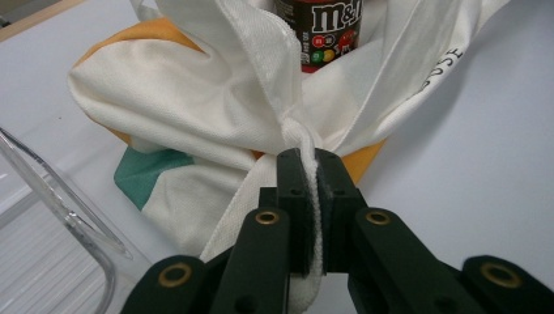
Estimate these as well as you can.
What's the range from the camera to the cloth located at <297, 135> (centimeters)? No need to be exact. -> 11 cm or so.
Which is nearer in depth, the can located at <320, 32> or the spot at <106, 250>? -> The spot at <106, 250> is nearer.
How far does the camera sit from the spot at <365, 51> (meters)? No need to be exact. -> I'd estimate 0.20 m.
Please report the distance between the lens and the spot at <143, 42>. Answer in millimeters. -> It's 141 mm away.
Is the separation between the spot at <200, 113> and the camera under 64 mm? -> No
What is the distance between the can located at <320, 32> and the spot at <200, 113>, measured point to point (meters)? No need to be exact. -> Roughly 0.12 m.
